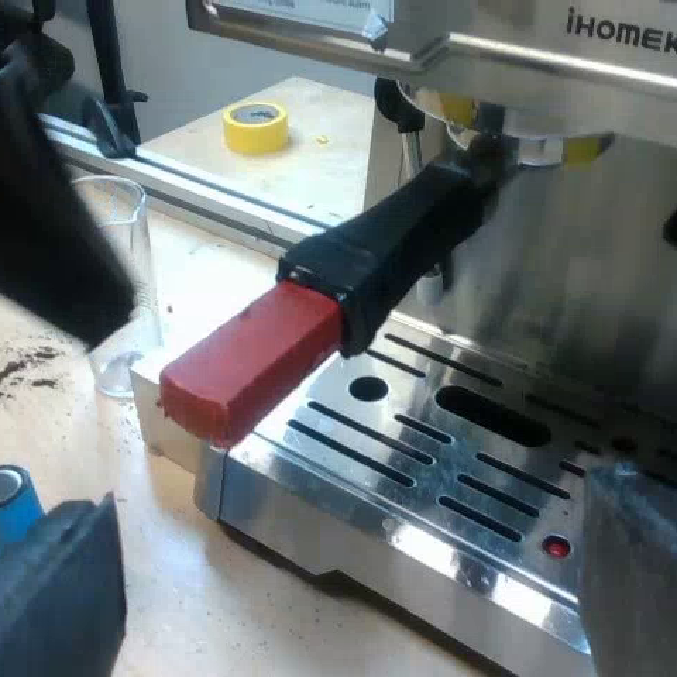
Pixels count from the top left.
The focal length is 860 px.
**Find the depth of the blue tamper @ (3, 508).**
33.3 centimetres

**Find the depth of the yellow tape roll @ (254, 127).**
72.1 centimetres

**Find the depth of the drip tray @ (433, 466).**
36.3 centimetres

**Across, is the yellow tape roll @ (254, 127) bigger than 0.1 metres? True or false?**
false

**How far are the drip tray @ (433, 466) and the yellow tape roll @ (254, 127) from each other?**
44.3 centimetres

